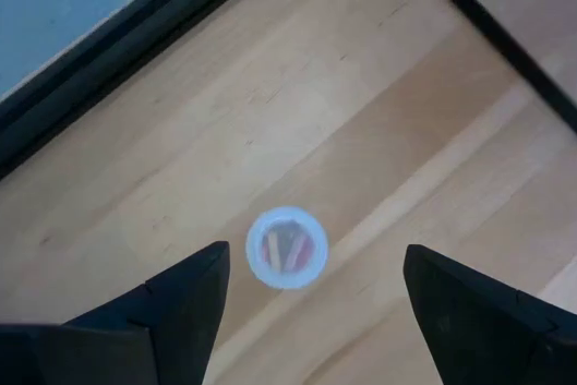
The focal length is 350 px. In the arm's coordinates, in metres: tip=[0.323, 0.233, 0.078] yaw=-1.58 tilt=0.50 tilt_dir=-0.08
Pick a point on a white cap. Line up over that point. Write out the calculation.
White cap: at (297, 252)
Where the gripper would land: (311, 259)
Error right in the picture ≈ -0.005 m
Error up in the picture ≈ 0.003 m
Picture right, in the arm's axes = (cos(yaw), sin(yaw)) = (cos(-1.58), sin(-1.58)) = (-0.009, -1.000)
Picture up, in the arm's axes = (-sin(yaw), cos(yaw)) = (1.000, -0.009)
Move = error right * picture right + error up * picture up = -0.005 * (-0.009, -1.000) + 0.003 * (1.000, -0.009) = (0.003, 0.005) m
Target = tip + move = (0.323, 0.233) + (0.003, 0.005) = (0.326, 0.238) m
Length of the move = sqrt(0.003^2 + 0.005^2) = 0.006 m
Lined up before the move (within 0.02 m)? 0.006 < 0.02, so yes
